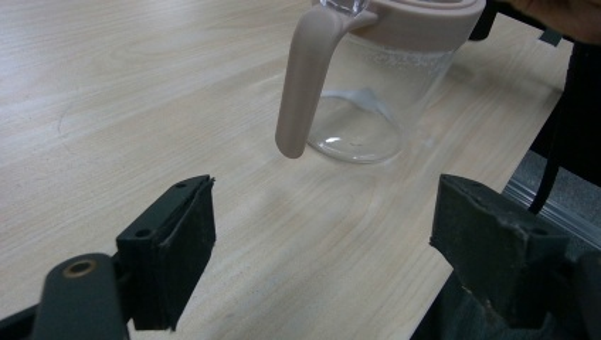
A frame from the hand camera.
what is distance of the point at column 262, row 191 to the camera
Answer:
Roughly 17 centimetres
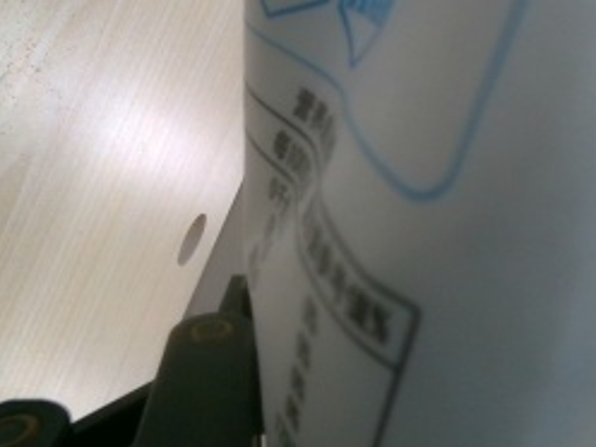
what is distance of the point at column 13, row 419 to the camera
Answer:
Roughly 7 centimetres
